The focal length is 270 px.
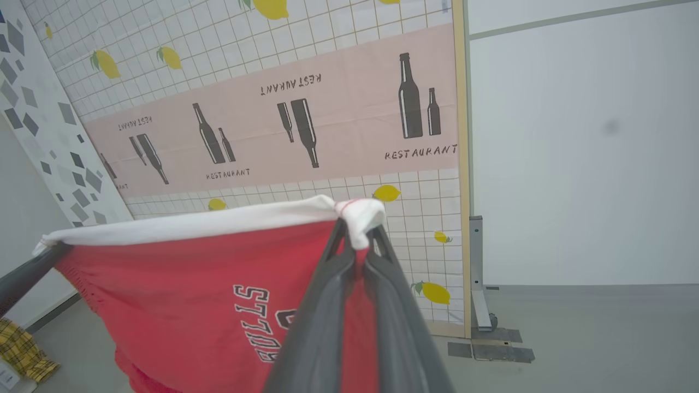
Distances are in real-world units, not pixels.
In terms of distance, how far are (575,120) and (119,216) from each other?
1.637 metres

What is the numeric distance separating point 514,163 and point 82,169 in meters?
1.571

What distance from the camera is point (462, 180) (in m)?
0.654

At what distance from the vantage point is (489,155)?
78.1 cm

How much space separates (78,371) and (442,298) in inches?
60.91

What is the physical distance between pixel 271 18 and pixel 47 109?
1.018 m

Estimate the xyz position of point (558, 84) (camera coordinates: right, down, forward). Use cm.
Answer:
(52.5, -27.5, 66.5)

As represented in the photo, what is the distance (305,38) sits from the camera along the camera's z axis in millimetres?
619

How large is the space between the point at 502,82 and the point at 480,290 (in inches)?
27.08

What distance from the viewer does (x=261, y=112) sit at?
0.723m

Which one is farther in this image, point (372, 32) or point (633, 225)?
point (633, 225)

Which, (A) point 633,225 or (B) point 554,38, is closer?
(B) point 554,38

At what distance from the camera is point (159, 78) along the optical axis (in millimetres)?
765

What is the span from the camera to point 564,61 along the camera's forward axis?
643 millimetres

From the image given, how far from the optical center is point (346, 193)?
2.484 ft

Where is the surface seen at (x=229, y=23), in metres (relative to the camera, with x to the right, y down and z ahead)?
(-0.295, -0.417, 0.649)

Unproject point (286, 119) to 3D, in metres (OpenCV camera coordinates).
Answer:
(-0.166, -0.197, 0.714)

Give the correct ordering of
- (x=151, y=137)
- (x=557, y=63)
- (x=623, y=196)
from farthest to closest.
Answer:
(x=151, y=137) → (x=623, y=196) → (x=557, y=63)

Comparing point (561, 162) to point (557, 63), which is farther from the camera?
point (561, 162)

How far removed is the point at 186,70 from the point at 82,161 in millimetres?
703

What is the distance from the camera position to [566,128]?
698mm

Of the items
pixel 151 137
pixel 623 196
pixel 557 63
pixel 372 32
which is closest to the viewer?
pixel 372 32

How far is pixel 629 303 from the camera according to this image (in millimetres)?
834
